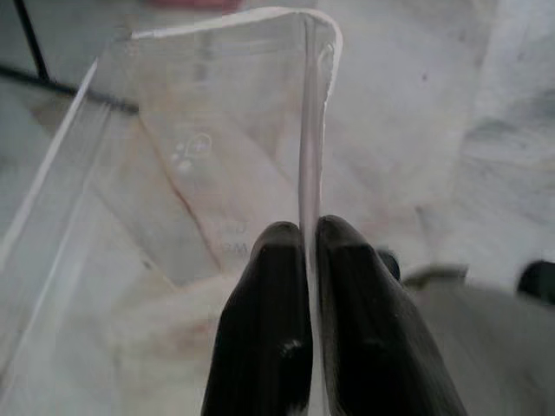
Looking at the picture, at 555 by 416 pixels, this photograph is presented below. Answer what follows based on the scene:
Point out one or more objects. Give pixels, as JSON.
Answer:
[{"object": "clear plastic container", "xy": [208, 131]}]

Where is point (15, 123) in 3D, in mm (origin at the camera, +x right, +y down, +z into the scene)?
(-604, -188, 793)

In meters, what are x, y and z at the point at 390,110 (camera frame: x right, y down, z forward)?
(0.215, -0.182, 0.665)

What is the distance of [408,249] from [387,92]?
30.3 centimetres

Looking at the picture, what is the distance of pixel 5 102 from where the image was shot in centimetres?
81.0

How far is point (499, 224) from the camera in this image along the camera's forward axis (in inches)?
23.73

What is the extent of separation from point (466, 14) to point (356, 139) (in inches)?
13.49

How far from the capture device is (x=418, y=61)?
0.678m

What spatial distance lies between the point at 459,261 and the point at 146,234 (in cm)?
56.6

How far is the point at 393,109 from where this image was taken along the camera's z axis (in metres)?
0.665

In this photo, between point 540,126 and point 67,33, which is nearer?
point 540,126

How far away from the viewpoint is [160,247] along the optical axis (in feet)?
2.139

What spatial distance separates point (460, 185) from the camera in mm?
623

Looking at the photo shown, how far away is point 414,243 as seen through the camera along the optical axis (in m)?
0.619

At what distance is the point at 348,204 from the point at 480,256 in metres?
0.246

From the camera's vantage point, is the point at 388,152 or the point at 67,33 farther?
the point at 67,33

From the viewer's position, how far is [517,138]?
628mm
